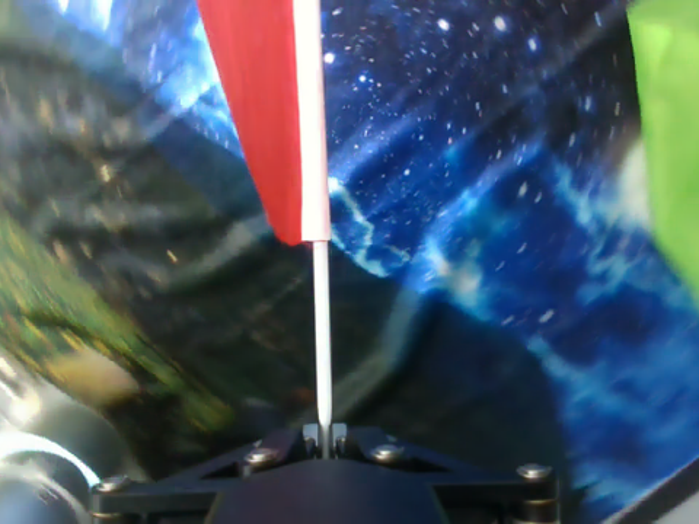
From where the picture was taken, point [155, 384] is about 71 cm away.
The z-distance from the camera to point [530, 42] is 63 cm.
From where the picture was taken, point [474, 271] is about 69 cm away.
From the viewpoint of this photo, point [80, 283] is 68 cm away.
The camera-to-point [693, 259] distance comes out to 68 cm.
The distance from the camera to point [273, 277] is 69 cm.
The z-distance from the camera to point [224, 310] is 70 cm.
